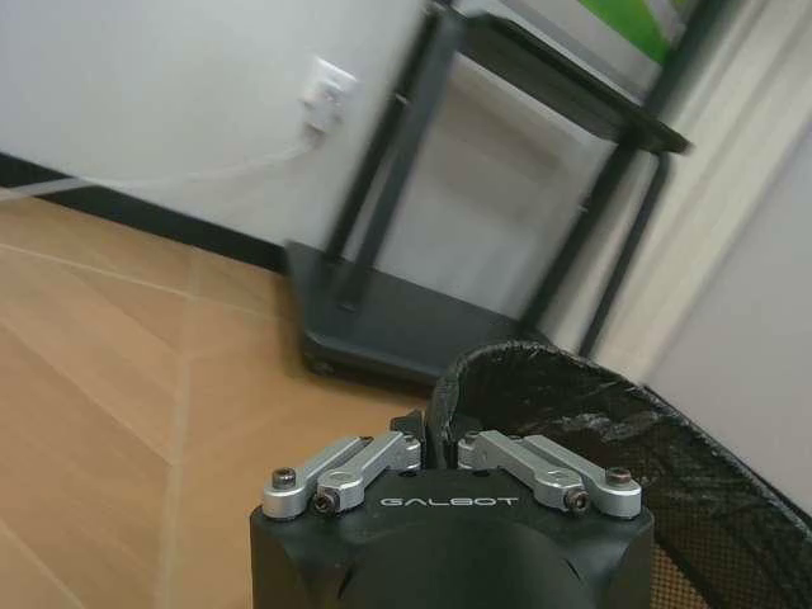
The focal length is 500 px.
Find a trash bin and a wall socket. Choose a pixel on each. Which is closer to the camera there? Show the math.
Trash bin: pixel (733, 544), depth: about 25.5 cm
Wall socket: pixel (331, 85), depth: about 95.7 cm
Compare the depths: 25.5 < 95.7
Closer to the camera: trash bin
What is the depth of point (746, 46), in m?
1.070
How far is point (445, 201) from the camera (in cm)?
116.5
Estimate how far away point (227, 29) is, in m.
0.880
